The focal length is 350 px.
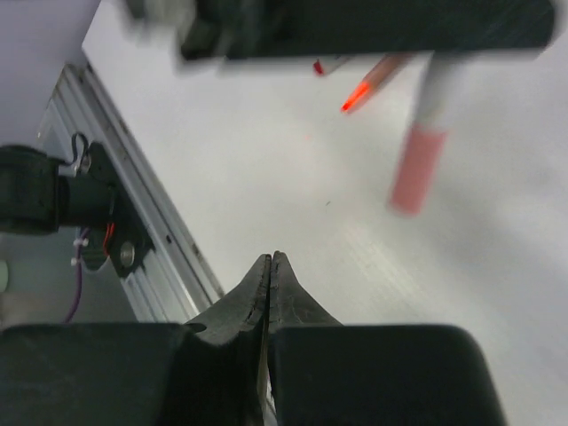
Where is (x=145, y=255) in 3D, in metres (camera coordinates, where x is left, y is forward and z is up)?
(0.163, 0.406, -0.046)

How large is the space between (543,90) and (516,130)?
0.025m

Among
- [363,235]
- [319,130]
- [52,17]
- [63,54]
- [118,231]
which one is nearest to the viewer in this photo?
[363,235]

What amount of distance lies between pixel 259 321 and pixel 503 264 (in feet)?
0.583

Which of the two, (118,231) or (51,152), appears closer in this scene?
(118,231)

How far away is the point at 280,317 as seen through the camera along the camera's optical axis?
81 mm

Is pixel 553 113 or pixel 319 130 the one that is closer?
pixel 553 113

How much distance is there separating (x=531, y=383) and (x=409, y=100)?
0.183m

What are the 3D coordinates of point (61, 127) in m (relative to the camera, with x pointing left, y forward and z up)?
(0.367, 0.568, 0.144)

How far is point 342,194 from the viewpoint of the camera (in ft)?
0.867

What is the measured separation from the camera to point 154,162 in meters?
0.413

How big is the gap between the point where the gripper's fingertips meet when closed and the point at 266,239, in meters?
0.156

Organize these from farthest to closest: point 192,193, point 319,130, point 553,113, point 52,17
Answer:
point 52,17 → point 192,193 → point 319,130 → point 553,113

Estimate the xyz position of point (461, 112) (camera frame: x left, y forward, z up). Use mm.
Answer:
(-110, 218, 65)

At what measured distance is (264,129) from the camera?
0.315 metres

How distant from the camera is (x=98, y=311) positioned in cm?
46.5

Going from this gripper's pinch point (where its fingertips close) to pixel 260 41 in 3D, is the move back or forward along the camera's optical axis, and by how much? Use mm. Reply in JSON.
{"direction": "back", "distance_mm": 68}

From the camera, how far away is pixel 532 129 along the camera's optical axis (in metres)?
0.195

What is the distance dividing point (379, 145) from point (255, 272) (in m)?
0.167

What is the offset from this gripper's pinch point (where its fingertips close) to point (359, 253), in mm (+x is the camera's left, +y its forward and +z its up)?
(-59, 104, -8)

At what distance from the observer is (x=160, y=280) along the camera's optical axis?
1.278 ft

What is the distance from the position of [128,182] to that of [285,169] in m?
0.231

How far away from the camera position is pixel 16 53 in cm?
52.9

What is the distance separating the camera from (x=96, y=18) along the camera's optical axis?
53.4 cm

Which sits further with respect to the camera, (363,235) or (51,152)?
(51,152)

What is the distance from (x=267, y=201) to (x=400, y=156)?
119 mm

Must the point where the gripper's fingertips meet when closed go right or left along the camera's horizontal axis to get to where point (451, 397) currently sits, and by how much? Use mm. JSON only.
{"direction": "right", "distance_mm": 20}
